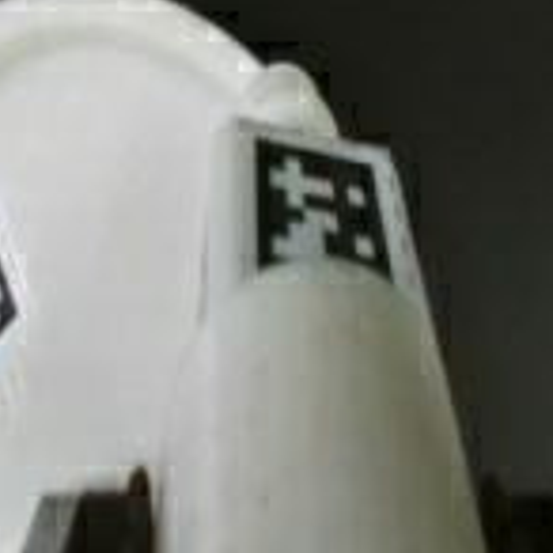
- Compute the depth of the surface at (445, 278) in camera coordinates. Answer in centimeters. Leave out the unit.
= 18.3
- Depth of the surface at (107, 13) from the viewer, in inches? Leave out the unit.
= 6.8
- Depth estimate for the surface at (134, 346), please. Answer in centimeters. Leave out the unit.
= 17.6
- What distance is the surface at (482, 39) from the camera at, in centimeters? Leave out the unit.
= 18.7
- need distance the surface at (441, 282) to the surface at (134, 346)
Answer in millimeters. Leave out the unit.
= 93
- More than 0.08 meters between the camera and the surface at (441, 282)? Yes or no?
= yes
